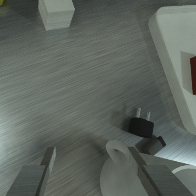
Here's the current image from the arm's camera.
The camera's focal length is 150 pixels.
The horizontal and vertical correction to target the tray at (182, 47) is 21 cm to the right and 12 cm up.
The lateral offset of the cube at (56, 13) from the gripper fingertips is 4 cm to the left.
Aiming the end effector at the mug requires, in the camera image, a move down.
In this image, the depth of the mug is roughly 16 cm.
To grasp the mug, the jaws have to slide right.
The forward offset of the plug at (141, 126) from the gripper's fingertips along the approach axis is 9 cm.
Along the gripper's pointing direction, the cube at (56, 13) lies ahead of the fingertips by 10 cm.
To line up with the plug at (141, 126), the gripper must shift right.
